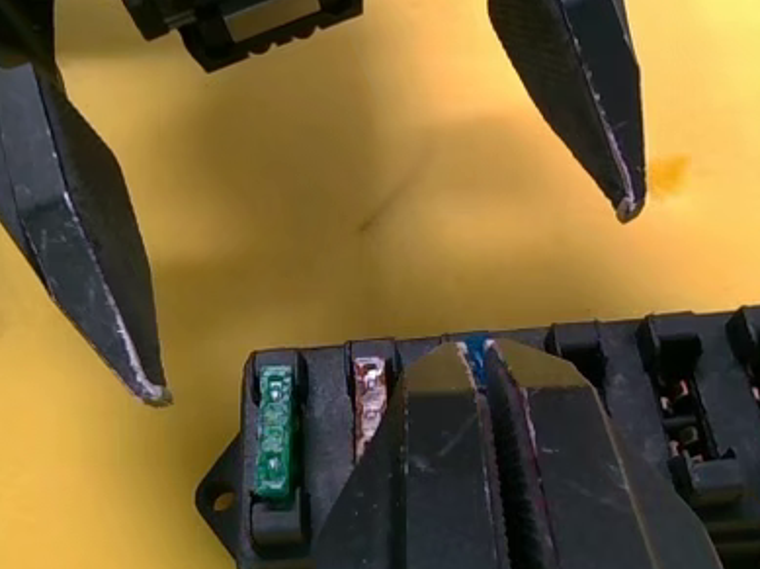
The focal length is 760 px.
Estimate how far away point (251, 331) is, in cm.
16.1
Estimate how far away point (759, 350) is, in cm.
12.3
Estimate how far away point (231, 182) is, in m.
0.182
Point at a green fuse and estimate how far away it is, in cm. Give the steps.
Pixel: (278, 415)
Endpoints: (275, 501), (282, 366)
Size in pixels = √((282 − 275)² + (501 − 366)²) = 135 px
True size ≈ 2.2 cm
Depth = focal length × true size / size in pixels = 760 × 2.2 / 135 = 12.4 cm
